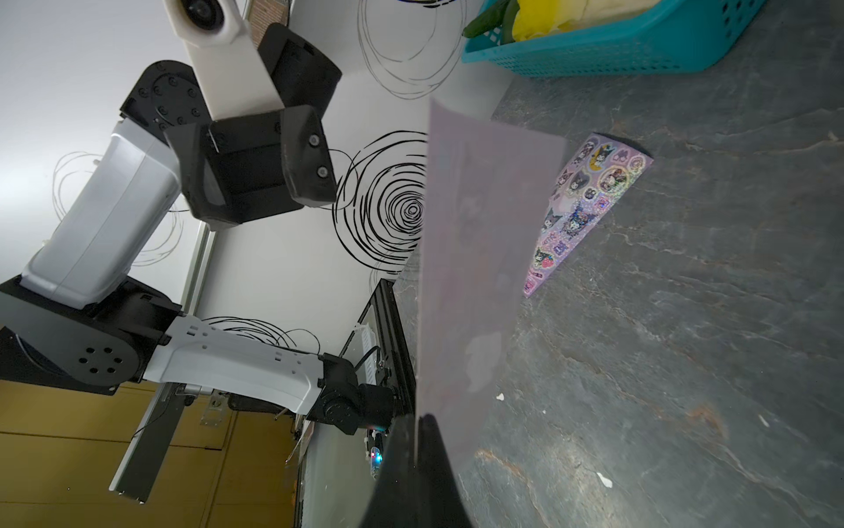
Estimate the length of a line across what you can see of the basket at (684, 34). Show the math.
True span ≈ 32.0 cm
Opposite edges: (466, 43), (740, 34)
Span in pixels = √((740 - 466)² + (43 - 34)²) = 274 px
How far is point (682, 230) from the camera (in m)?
0.231
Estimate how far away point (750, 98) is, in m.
0.220
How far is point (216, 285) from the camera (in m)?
0.667
